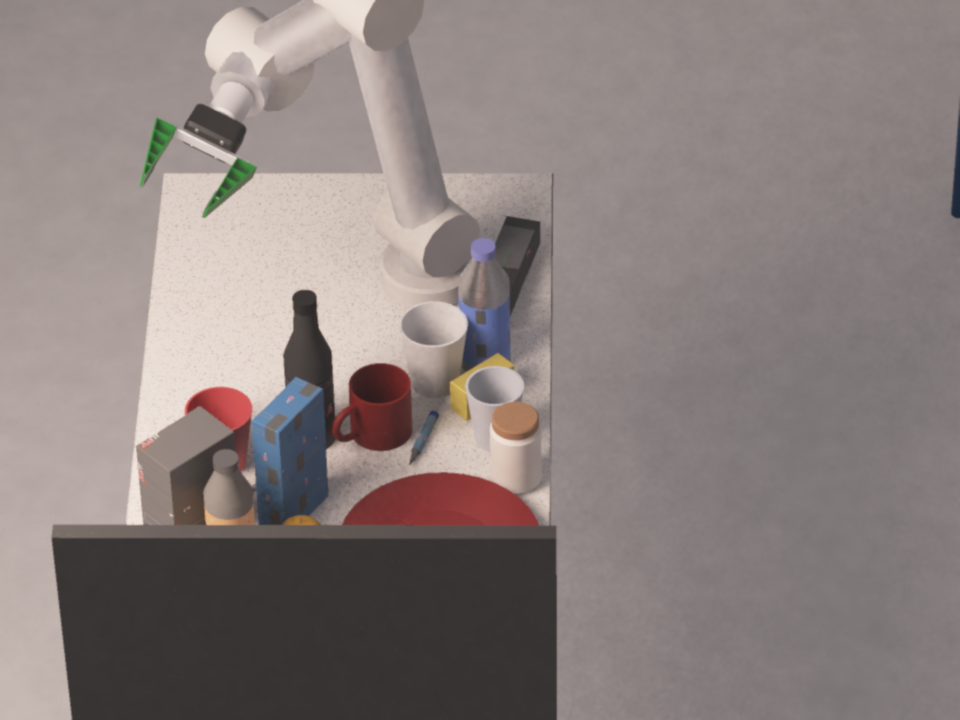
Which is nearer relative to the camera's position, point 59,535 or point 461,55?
point 59,535

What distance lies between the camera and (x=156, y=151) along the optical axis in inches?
208.15

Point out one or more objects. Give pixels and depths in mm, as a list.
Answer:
- jar (515, 447): 5295 mm
- box (290, 454): 5227 mm

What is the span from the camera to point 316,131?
7156 mm

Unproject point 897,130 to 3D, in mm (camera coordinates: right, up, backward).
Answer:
(682, 375, -7137)

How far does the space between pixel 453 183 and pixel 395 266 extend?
0.222 meters

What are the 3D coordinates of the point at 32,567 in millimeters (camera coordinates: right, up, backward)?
(-657, -305, -6419)

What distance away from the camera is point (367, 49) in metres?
5.297

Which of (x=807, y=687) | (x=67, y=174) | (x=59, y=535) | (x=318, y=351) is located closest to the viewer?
(x=59, y=535)

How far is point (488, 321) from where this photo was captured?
5.449 m

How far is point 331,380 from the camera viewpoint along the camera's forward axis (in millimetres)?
5358

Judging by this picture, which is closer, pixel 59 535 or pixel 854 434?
pixel 59 535

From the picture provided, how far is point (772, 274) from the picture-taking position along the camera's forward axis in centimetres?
687.8

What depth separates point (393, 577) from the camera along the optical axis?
4.690 m

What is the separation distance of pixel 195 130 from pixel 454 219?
404mm

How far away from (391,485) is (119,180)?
1.845 m

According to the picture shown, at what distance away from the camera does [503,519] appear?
5.308m

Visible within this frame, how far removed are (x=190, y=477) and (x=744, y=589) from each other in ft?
4.602
